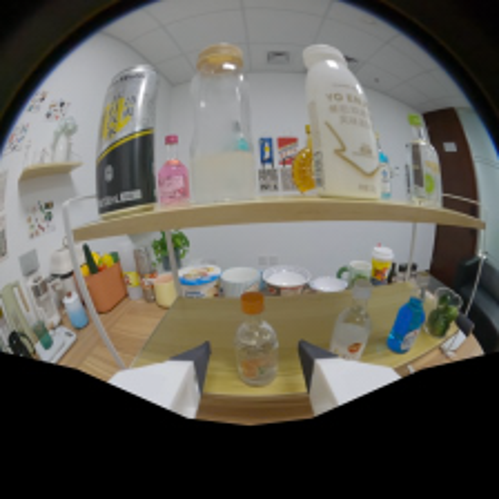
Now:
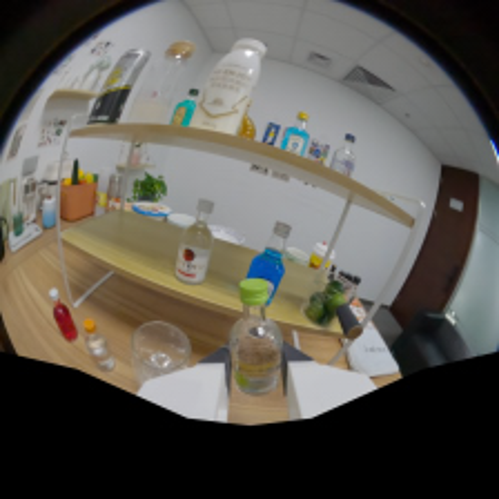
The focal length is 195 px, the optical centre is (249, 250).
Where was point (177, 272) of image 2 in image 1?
hidden
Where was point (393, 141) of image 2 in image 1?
[376, 112]
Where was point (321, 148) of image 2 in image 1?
hidden
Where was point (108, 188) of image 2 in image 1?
[135, 265]
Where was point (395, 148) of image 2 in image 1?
[380, 118]
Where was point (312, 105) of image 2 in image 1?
[292, 106]
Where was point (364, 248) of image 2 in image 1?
[390, 226]
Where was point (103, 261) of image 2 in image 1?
[234, 395]
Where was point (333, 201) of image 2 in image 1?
hidden
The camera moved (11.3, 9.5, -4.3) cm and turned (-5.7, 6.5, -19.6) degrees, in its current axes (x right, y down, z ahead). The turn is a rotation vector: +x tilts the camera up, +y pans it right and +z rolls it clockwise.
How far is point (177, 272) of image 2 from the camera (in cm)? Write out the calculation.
Match in image 1: hidden, so can't triangulate
Depth by eye ≈ 22.1 cm
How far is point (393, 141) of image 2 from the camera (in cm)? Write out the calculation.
Match in image 1: (376, 112)
Lens distortion: too large to triangulate
Depth by eye ≈ 154.8 cm
